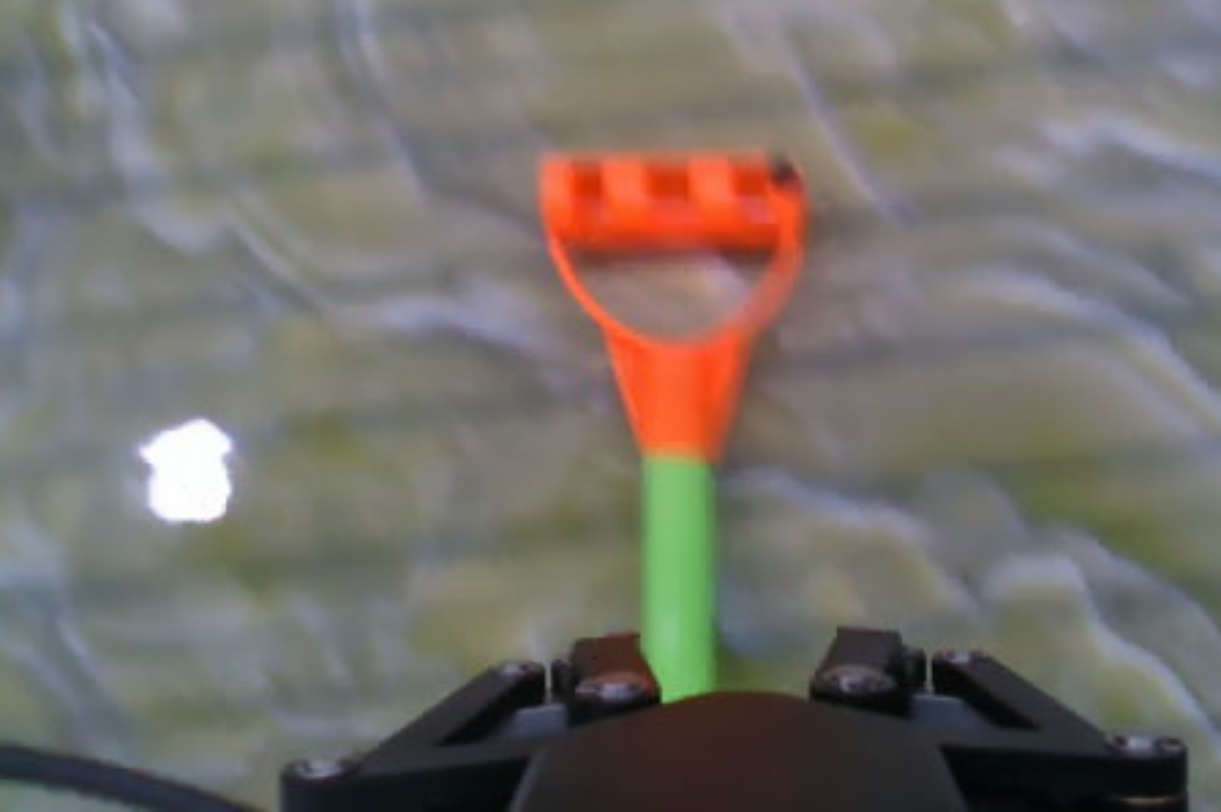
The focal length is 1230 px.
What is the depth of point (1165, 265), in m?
0.37
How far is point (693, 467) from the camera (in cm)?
35.7
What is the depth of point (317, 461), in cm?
38.1
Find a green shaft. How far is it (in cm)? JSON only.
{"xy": [679, 475], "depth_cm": 35.6}
